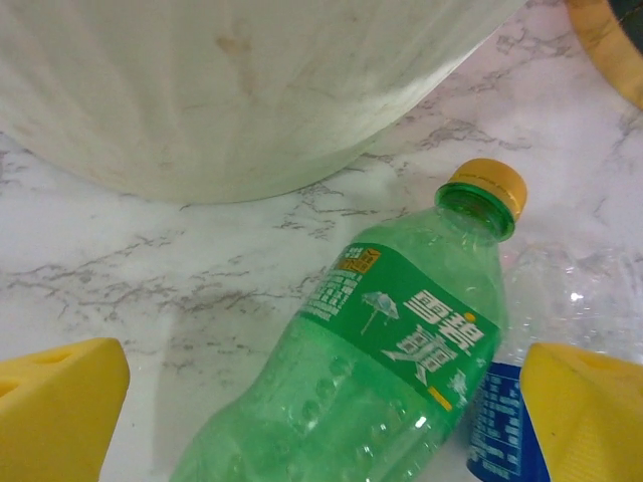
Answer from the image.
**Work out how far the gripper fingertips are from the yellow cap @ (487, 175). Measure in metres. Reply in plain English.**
The distance from the fingertips to the yellow cap @ (487, 175) is 0.096 m.

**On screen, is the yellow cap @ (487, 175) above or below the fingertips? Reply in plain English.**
In the photo, the yellow cap @ (487, 175) is above the fingertips.

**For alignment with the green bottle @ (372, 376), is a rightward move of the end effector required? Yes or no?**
Yes.

